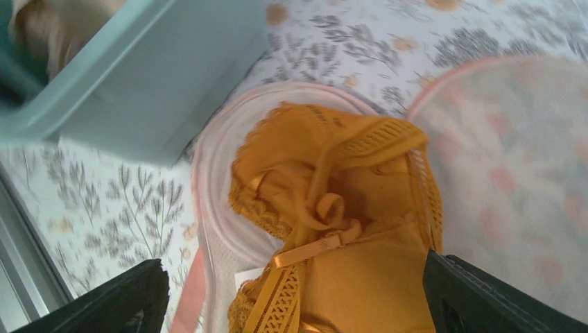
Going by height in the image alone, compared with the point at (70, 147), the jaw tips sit lower.
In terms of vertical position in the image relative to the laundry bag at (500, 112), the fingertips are further down.
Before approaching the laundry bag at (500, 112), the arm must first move 17.0 cm to the right and 0.7 cm up.
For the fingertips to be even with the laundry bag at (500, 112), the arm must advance 18.3 cm.
